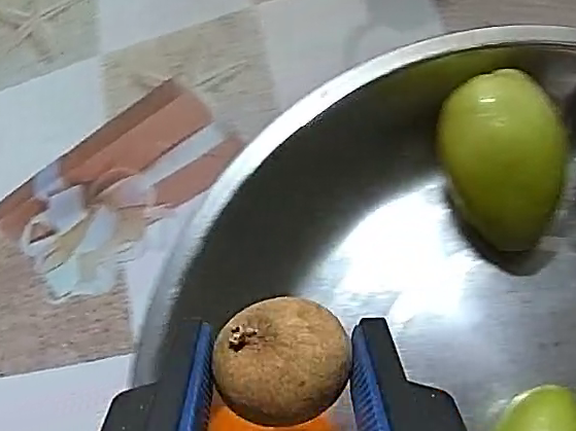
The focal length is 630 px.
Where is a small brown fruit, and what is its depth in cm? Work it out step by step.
Pixel: (285, 352)
Edges: (213, 361), (348, 361)
Apparent size = 348 - 213 = 135 px
Physical size ≈ 2.5 cm
Depth = focal length × physical size / apparent size = 630 × 2.5 / 135 = 11.7 cm
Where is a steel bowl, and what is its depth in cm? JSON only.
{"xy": [337, 213], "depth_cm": 20.3}
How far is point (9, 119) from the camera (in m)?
0.250
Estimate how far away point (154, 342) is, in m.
0.171
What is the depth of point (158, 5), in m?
0.257
